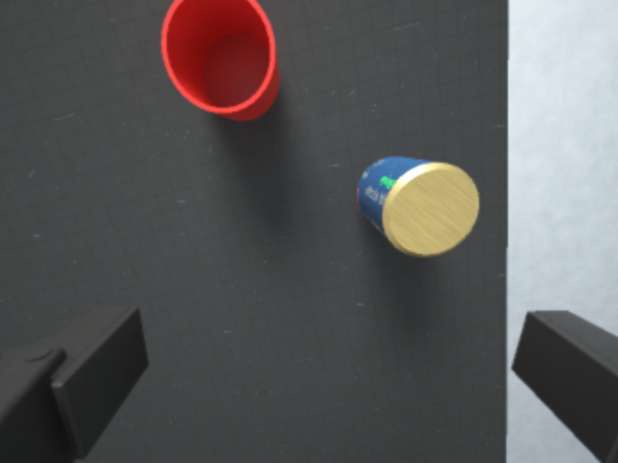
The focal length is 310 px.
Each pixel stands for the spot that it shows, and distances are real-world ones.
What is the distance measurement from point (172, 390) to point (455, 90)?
49.4 cm

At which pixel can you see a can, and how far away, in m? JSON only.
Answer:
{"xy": [419, 204], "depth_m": 0.244}

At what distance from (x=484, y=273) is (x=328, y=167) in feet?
0.751

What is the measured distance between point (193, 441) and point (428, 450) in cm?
35.5

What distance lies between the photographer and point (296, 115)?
32.5 centimetres

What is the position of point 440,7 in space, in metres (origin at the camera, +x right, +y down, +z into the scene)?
(0.118, -0.202, 0.309)

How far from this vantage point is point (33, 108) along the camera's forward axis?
0.307 m

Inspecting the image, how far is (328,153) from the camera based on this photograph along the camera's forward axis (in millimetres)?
337

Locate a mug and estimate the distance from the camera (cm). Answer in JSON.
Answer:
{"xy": [220, 47], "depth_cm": 30.1}

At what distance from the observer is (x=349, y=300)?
38.6 centimetres

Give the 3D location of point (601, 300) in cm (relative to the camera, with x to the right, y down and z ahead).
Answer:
(122.2, 29.7, 136.6)

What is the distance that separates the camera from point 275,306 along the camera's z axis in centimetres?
38.2

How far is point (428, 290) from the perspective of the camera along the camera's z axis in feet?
1.273

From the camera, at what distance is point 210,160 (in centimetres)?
33.1

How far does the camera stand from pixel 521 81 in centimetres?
111.3
